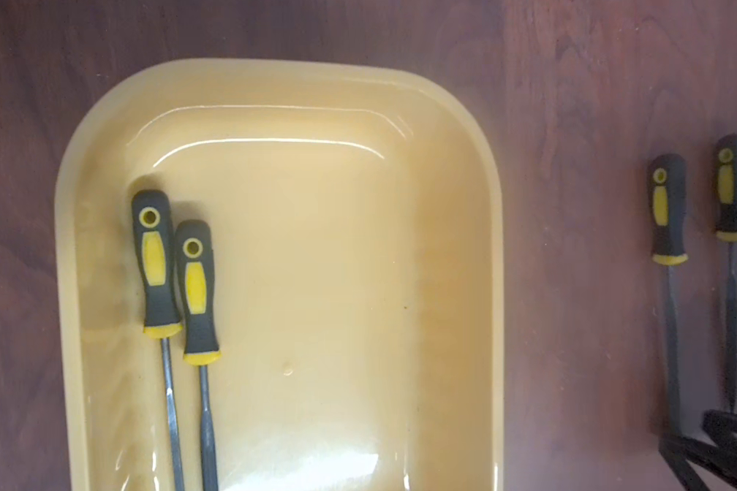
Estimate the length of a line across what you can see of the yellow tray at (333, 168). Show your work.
Real span ≈ 16.7 cm
Edges: (64, 366), (501, 366)
Apparent span = 501 - 64 = 437 px
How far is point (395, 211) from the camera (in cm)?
26.0
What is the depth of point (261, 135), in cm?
23.8
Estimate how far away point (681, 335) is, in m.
0.319
